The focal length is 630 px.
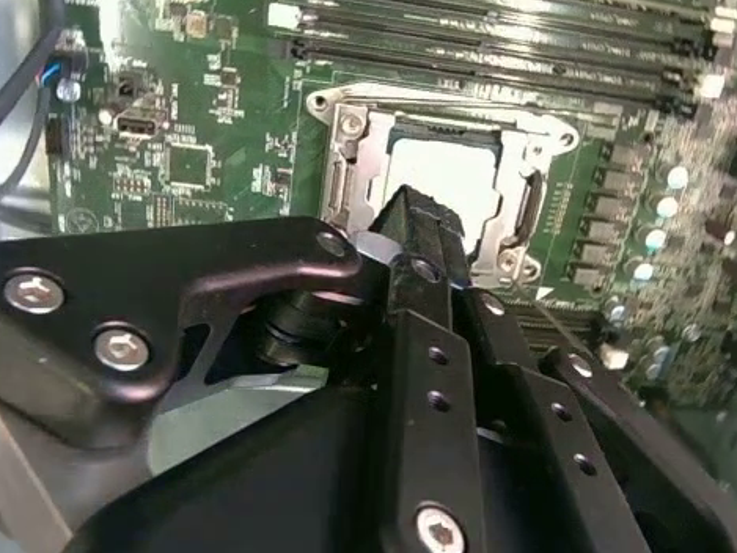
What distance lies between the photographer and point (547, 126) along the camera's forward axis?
234 mm

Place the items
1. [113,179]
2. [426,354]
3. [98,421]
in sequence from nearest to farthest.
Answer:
[98,421] → [426,354] → [113,179]

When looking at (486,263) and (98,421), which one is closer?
(98,421)

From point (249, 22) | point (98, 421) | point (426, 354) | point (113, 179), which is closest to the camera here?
point (98, 421)

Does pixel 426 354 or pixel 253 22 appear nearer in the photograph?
pixel 426 354

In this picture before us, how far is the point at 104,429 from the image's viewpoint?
0.069 metres

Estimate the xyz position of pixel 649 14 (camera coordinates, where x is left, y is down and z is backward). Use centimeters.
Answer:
(-10.0, -9.3, -21.7)

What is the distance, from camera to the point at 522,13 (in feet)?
0.704

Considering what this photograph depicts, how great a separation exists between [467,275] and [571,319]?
0.147 metres

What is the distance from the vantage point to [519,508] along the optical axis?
8.3 cm

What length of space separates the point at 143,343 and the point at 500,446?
2.13 inches

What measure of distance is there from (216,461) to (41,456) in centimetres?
1.9

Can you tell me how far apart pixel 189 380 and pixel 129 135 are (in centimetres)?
15.8

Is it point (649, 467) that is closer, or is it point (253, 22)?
point (649, 467)

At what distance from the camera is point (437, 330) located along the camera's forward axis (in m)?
0.103

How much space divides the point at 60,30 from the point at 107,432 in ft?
0.572

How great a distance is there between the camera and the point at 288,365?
114 millimetres

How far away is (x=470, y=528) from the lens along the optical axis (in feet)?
0.221

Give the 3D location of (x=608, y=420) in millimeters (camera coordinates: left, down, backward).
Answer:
(-43, 25, -110)

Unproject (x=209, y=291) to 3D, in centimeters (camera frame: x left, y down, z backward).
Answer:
(2.3, 0.2, -9.1)

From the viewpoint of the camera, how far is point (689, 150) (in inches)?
9.52

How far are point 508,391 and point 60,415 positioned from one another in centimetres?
6.6

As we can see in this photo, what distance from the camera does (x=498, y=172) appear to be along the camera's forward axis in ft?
0.768
